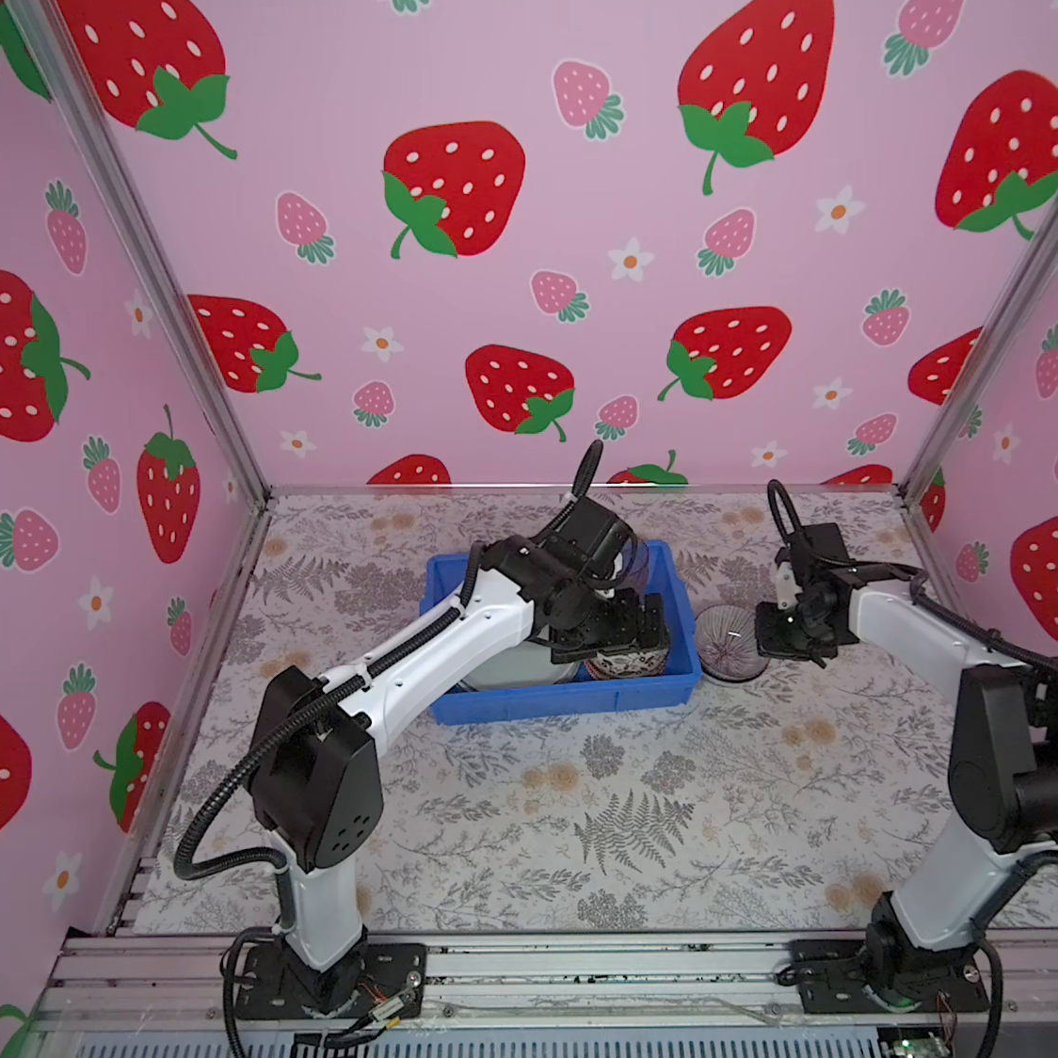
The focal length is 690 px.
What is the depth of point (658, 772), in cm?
91.2
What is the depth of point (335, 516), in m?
1.211
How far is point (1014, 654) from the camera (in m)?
0.519
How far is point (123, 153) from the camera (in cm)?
83.8
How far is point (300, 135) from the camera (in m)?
0.837
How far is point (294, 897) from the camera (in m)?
0.565
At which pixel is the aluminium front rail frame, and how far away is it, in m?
(105, 1004), 0.745 m
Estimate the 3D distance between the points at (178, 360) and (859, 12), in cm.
97.6
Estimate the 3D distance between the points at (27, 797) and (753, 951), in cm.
81.2
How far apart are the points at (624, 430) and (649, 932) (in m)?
0.761
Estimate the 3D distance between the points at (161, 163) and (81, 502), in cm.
42.6
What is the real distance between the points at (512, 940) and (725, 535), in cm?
70.5
